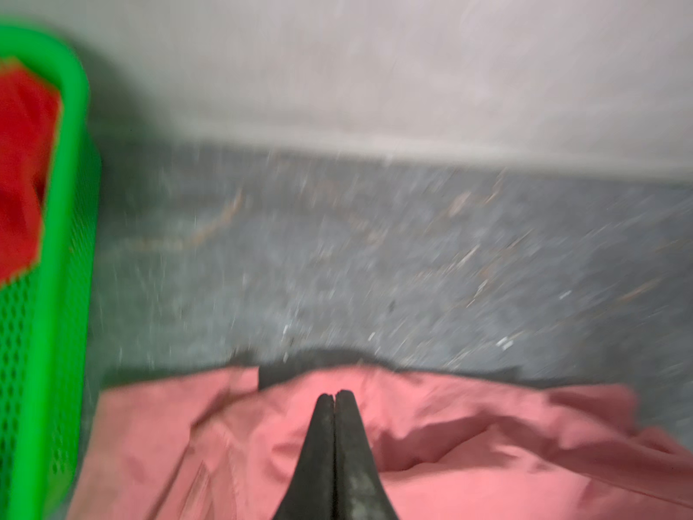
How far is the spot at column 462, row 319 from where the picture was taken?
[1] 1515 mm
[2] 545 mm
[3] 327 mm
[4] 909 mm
[3]
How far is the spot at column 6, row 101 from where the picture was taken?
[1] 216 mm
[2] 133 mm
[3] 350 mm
[1]
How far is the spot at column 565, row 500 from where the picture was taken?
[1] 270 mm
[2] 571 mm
[1]
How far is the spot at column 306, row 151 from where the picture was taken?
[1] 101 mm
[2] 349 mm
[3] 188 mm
[2]
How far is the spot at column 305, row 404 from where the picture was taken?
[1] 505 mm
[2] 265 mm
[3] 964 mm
[2]
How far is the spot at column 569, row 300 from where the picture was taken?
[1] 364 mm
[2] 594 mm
[1]
